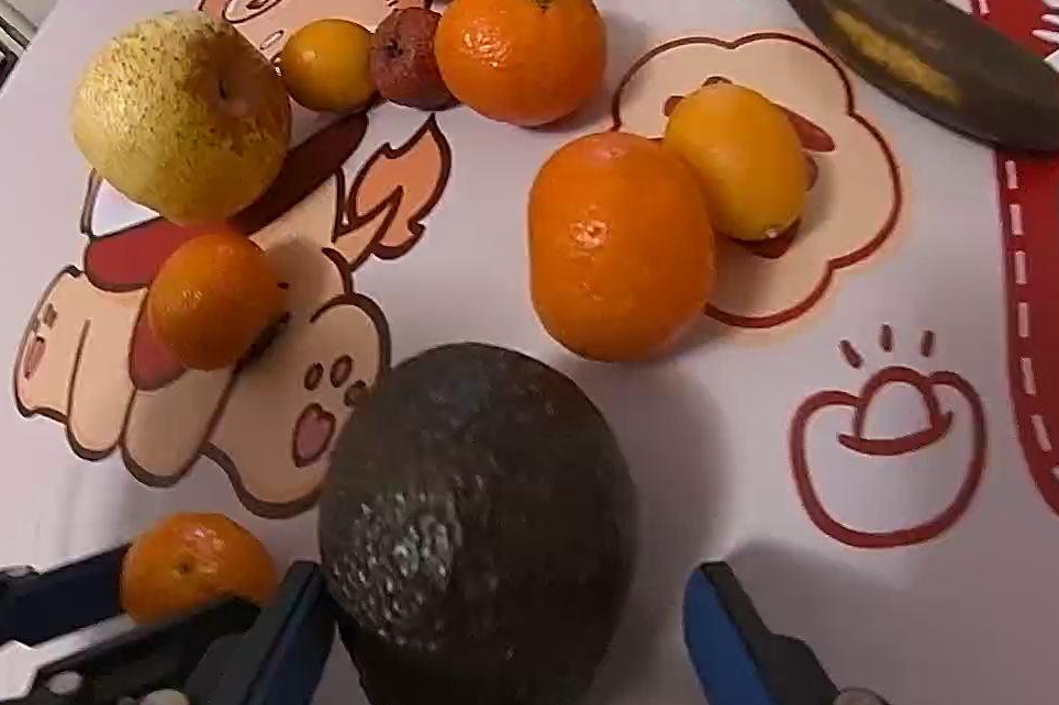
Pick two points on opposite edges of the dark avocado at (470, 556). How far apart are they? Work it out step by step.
Physical span ~ 5.5 cm
Endpoints: (322, 494), (618, 618)
Span in pixels = sqrt((618 - 322)**2 + (618 - 494)**2) = 321 px
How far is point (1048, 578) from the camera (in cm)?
10.4
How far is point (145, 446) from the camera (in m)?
0.200
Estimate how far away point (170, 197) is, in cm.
17.3
